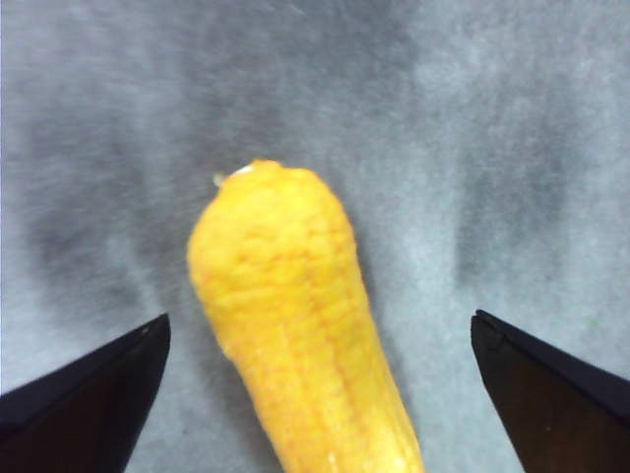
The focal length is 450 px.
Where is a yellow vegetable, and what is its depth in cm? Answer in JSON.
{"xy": [277, 280], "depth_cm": 11.1}
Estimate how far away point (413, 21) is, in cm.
14.1
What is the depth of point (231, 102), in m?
0.143
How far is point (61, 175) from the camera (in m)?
0.145
